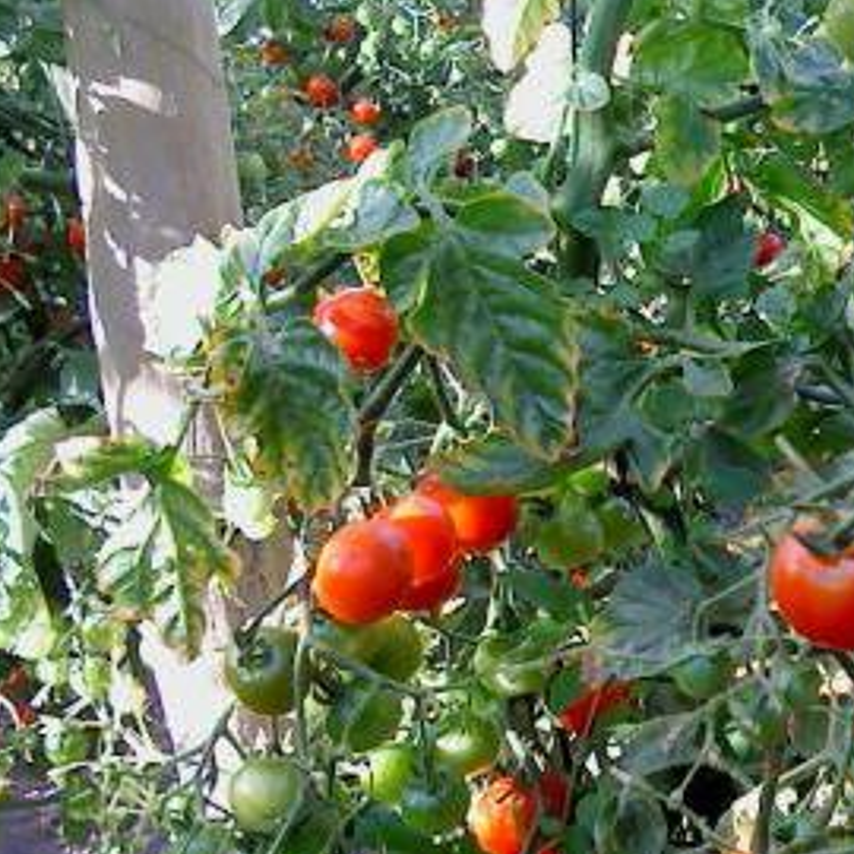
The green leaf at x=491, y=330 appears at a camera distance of 637 millimeters.
